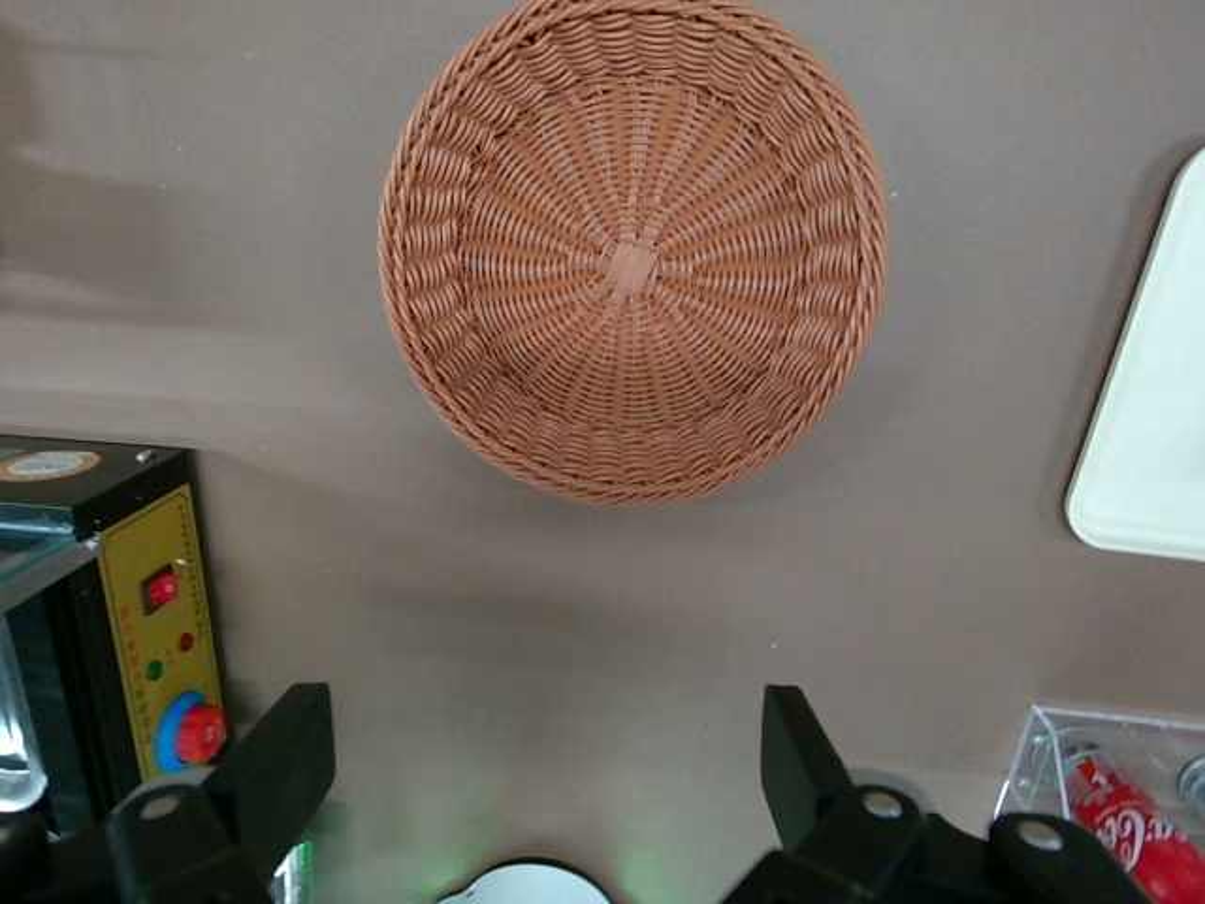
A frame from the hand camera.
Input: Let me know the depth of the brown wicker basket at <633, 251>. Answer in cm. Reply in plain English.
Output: From the lens, the brown wicker basket at <633, 251> is about 46 centimetres away.
